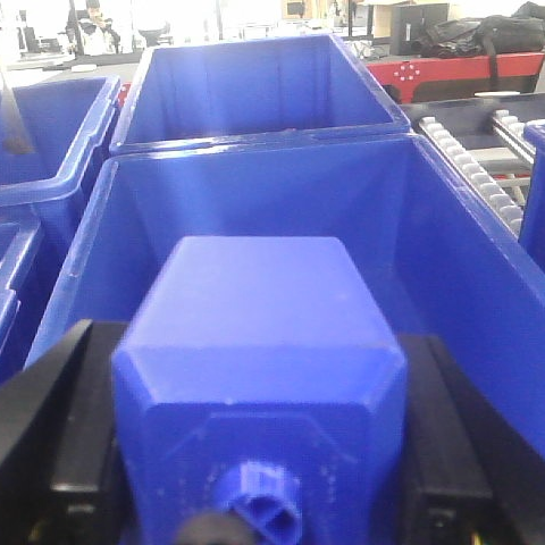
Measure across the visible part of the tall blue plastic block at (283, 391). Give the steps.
True size ~ 4.0 cm
Edge pixels: (115, 391), (404, 391)
Apparent size = 404 - 115 = 289 px
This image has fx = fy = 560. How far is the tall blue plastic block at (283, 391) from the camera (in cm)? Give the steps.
Depth = focal length * true size / apparent size = 560 * 4.0 / 289 = 7.8 cm
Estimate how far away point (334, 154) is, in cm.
61.6
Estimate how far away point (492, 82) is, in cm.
234.7
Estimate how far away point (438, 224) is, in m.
0.543
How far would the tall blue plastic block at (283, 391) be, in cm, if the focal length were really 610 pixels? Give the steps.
Depth = focal length * true size / apparent size = 610 * 4.0 / 289 = 8.4 cm
